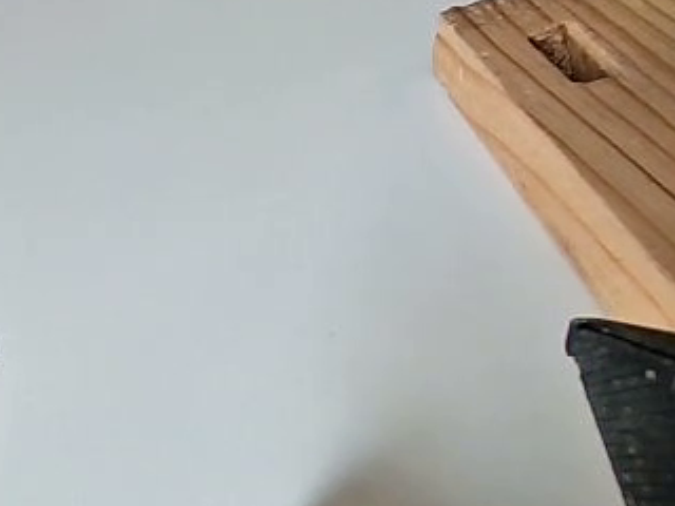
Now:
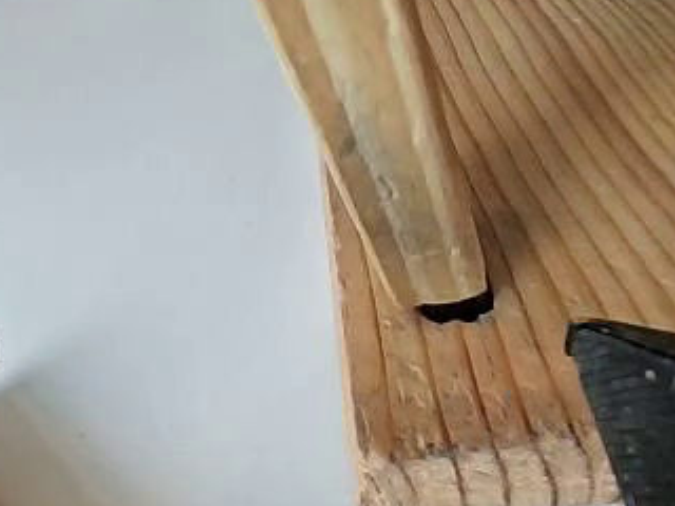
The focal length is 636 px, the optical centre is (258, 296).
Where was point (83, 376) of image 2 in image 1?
[401, 463]
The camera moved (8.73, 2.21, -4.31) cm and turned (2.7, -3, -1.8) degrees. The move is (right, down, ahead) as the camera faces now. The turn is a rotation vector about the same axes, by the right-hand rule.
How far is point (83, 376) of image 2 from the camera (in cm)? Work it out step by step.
Same point in image 1: (401, 463)
Lens distortion: small
Corrected for the turn = (401, 463) rotated by (-2.7, 3, 1.8) degrees = (433, 503)
Parallax in x = 433 - 83 = 350 px
Pixels from centre = 433 - 258 = 175 px
Depth = (focal length * move right - pixels from centre * move ahead) / parallax = (636 * 8.73 - 175 * (-4.31)) / 350 = (5552.28 - (-754.25)) / 350 = 6306.53 / 350 = 18.0 cm
